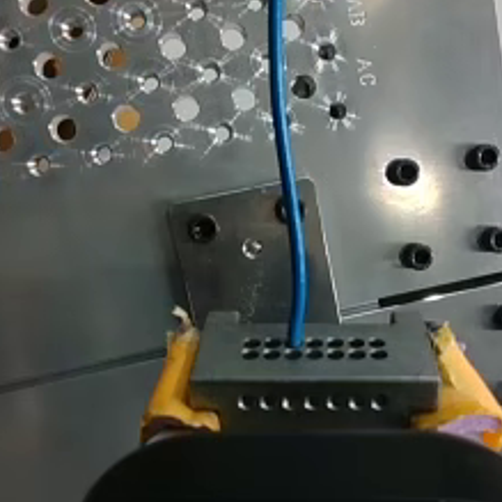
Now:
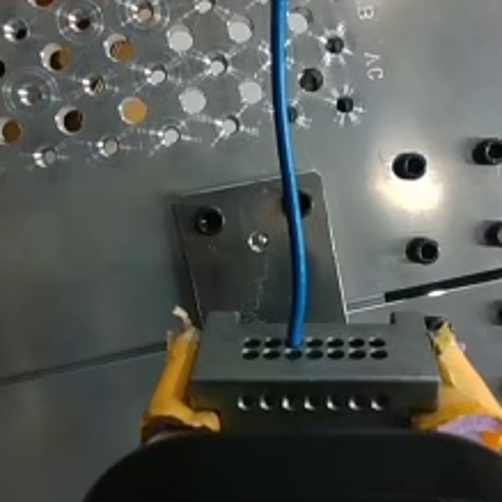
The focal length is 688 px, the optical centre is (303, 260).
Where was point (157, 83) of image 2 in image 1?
[150, 91]
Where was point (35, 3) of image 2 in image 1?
[28, 12]
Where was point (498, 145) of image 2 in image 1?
[490, 151]
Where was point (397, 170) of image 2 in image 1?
[390, 177]
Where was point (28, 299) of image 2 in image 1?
[23, 307]
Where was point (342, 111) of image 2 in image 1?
[335, 117]
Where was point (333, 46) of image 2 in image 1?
[325, 53]
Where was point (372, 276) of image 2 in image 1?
[366, 281]
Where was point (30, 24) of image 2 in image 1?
[23, 33]
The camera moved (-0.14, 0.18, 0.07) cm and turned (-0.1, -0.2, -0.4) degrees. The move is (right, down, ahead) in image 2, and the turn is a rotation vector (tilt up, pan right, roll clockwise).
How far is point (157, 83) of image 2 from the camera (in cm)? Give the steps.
Same point in image 1: (150, 91)
Lens distortion: small
Without the rotation = (150, 91) rotated by (0.1, 0.2, 0.4) degrees = (154, 89)
Disparity in y = 89 − 83 = 6 px, too small to triangulate
Depth by eye ≈ 22.8 cm
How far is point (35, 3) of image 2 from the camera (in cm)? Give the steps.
Same point in image 1: (28, 12)
Lens distortion: small
Without the rotation = (28, 12) rotated by (0.1, 0.2, 0.4) degrees = (32, 9)
Disparity in y = 9 − 3 = 6 px, too small to triangulate
Depth by eye ≈ 21.9 cm
